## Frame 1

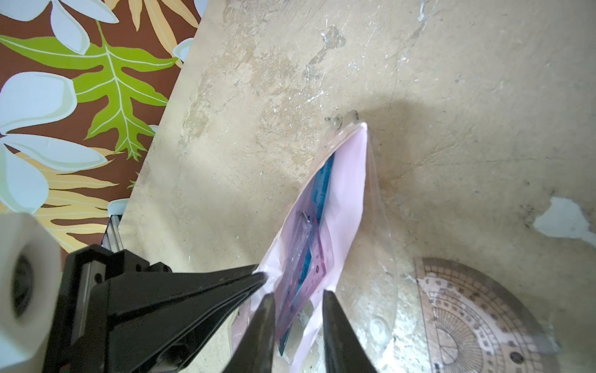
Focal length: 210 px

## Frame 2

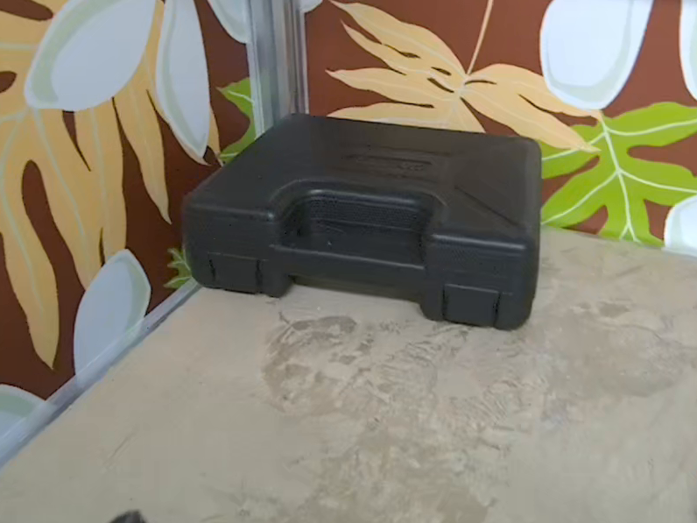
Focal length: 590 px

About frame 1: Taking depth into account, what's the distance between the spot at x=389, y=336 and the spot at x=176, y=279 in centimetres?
14.5 centimeters
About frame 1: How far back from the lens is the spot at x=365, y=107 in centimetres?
18.7 centimeters
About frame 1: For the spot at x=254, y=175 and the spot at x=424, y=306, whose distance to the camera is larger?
the spot at x=254, y=175
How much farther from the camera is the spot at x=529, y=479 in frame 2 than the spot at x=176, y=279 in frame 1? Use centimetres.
15.8 centimeters
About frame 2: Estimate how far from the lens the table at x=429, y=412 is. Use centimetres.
32.1 centimeters
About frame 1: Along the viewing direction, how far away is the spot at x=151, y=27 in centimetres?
42.0 centimeters
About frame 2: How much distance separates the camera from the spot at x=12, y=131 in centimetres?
34.9 centimeters
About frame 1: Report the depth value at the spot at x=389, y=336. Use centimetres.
14.6 centimeters
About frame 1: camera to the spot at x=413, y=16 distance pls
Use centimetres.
17.7 centimeters
